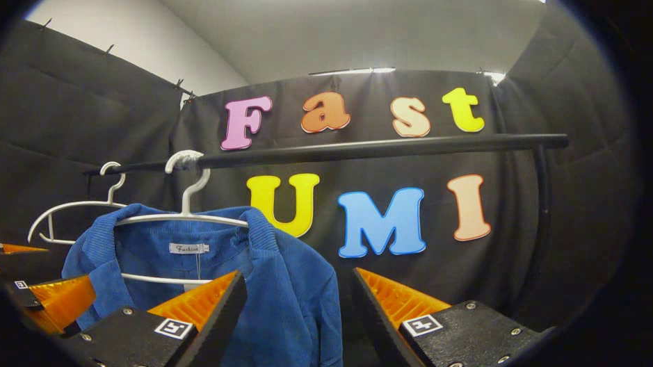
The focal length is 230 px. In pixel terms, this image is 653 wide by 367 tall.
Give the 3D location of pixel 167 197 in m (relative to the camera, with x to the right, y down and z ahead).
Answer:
(-0.806, 0.096, 0.934)

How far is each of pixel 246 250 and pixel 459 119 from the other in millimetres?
1029

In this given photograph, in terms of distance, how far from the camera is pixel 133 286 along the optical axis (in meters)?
0.183

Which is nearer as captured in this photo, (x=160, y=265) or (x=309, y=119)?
(x=160, y=265)

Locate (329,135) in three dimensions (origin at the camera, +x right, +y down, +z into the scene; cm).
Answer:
(1.8, -23.2, 94.3)

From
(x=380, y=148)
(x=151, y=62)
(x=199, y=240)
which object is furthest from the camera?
(x=151, y=62)

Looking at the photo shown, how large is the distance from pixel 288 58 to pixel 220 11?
1084 millimetres

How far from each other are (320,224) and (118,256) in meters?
0.745

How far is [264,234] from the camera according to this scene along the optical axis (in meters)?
0.248

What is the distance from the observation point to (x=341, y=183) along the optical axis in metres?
0.900

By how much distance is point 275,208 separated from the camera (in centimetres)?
90.7

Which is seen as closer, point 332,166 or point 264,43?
point 332,166

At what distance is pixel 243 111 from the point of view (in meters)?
1.028

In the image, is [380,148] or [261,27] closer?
[380,148]

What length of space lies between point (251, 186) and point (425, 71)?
109.6 centimetres

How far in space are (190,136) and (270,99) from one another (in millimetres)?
507

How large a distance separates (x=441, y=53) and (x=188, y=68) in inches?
114.31

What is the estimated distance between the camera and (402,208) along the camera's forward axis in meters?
0.844

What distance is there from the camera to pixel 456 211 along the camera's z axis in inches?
31.33

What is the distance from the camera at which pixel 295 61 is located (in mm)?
2356

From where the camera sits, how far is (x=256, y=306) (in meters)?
0.235

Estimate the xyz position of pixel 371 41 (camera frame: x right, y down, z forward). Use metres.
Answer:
(0.568, -1.768, 1.980)

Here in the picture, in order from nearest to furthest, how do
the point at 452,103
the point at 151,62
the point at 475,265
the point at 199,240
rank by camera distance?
1. the point at 199,240
2. the point at 475,265
3. the point at 452,103
4. the point at 151,62
